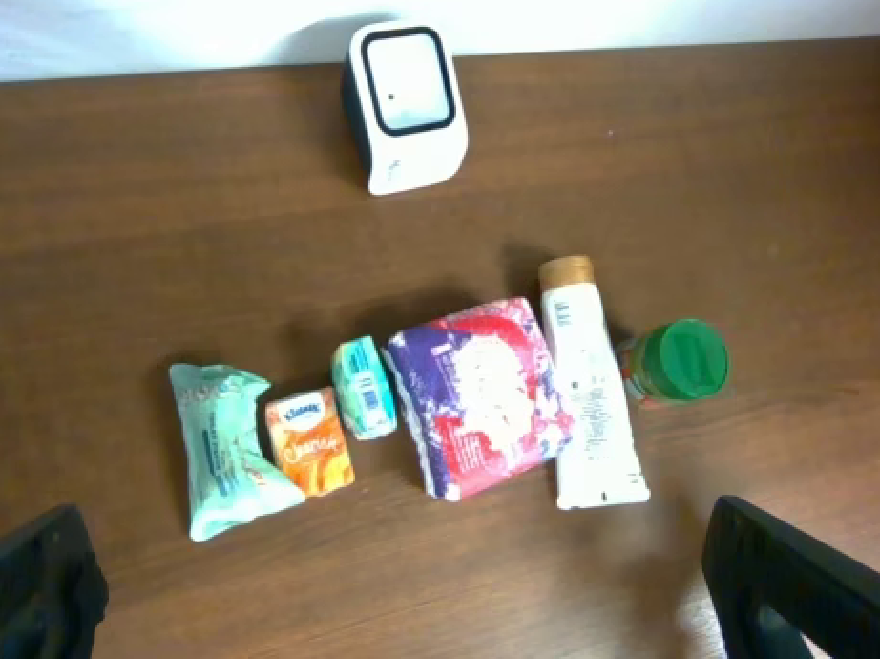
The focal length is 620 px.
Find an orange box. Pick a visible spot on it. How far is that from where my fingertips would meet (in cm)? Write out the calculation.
Where the fingertips would meet: pixel (396, 536), depth ≈ 9.5 cm
Orange box: pixel (300, 417), depth ≈ 47.5 cm
Ahead = object depth − fingertip depth = 47.5 − 9.5 = 38.0 cm
Right of the fingertips ≈ -7.7 cm
Down from the fingertips ≈ 4.3 cm
Straight-line distance = √(ahead² + right² + down²) = √(38.0² + (-7.7)² + 4.3²) = 39.0 cm
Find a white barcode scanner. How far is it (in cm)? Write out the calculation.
Position in the image: (398, 73)
Edges: (384, 23), (420, 185)
Size in the image = √((420 − 384)² + (185 − 23)²) = 166 px
Actual size ≈ 13.7 cm
Depth = focal length × actual size ÷ size in the image = 620 × 13.7 ÷ 166 = 51.2 cm
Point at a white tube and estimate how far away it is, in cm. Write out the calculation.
Position in the image: (602, 480)
Edges: (584, 257), (604, 505)
Size in the image = √((604 − 584)² + (505 − 257)²) = 249 px
Actual size ≈ 21.2 cm
Depth = focal length × actual size ÷ size in the image = 620 × 21.2 ÷ 249 = 52.8 cm
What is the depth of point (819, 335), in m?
0.65
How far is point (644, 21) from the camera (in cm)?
65.1
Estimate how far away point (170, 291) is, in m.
0.50
